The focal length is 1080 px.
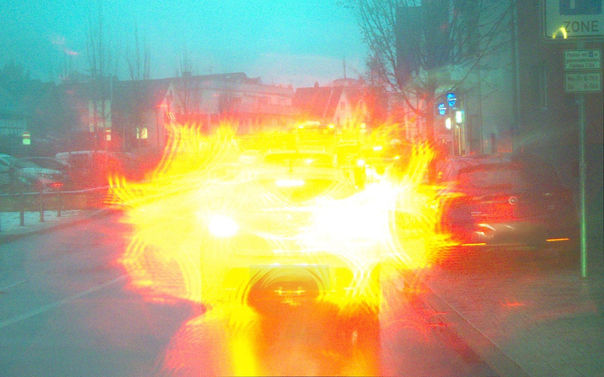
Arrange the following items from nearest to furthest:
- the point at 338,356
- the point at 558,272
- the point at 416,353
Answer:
the point at 416,353
the point at 338,356
the point at 558,272

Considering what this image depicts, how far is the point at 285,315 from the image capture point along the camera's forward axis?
9605 millimetres

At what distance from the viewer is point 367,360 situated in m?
9.59

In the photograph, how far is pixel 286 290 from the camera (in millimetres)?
9591

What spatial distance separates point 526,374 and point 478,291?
4.55 m

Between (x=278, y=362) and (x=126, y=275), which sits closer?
(x=278, y=362)

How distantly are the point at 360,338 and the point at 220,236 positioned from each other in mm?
1577

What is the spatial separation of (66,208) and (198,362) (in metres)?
20.6

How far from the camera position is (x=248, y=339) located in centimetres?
965

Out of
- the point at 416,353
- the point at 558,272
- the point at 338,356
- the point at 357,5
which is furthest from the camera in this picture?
the point at 357,5

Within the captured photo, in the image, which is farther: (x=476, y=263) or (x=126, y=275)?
(x=126, y=275)

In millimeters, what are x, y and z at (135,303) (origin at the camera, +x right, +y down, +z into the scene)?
(-1773, 1268, 11593)

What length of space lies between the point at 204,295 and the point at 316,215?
124 centimetres

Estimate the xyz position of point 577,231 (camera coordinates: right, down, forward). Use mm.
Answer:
(3396, 571, 13173)

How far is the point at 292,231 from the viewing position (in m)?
9.63

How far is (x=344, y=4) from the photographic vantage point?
20.4m

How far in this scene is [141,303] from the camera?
11566 millimetres

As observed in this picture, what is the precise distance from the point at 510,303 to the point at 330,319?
7.77ft

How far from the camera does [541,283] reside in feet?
40.1

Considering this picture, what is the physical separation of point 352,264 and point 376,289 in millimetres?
314

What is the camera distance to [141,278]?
13.7 metres

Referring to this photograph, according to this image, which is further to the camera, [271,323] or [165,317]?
[165,317]

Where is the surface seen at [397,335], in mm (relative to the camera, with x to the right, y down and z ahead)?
(856, 1314, 9466)
